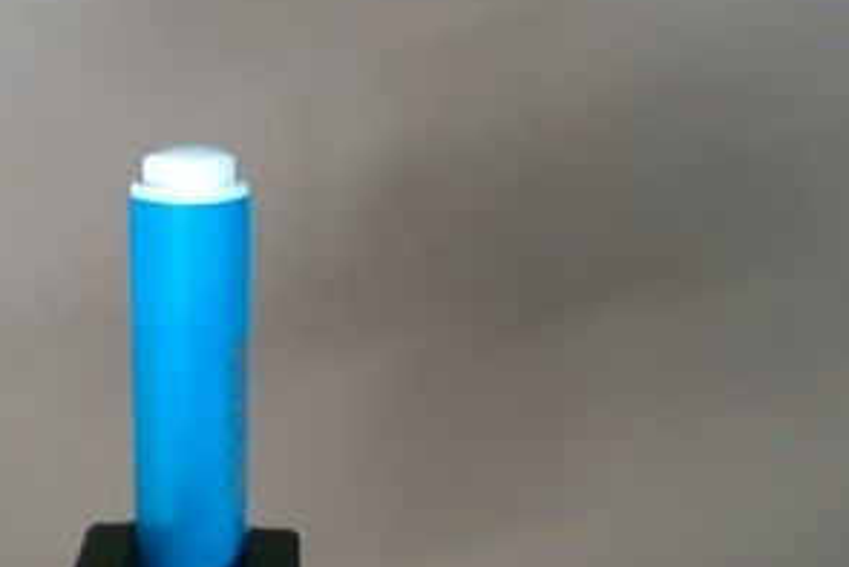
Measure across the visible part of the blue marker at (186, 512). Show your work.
Real span ≈ 1.4 cm
Edges: (136, 512), (243, 512)
Apparent span = 243 - 136 = 107 px
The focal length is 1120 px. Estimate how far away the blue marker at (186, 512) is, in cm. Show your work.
Distance = focal length × real span / apparent span = 1120 × 1.4 / 107 = 14.7 cm
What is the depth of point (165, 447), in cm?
14.3
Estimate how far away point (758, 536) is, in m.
0.305
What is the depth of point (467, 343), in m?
0.290
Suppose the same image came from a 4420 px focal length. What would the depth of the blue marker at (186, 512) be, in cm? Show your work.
Distance = focal length × real span / apparent span = 4420 × 1.4 / 107 = 57.8 cm
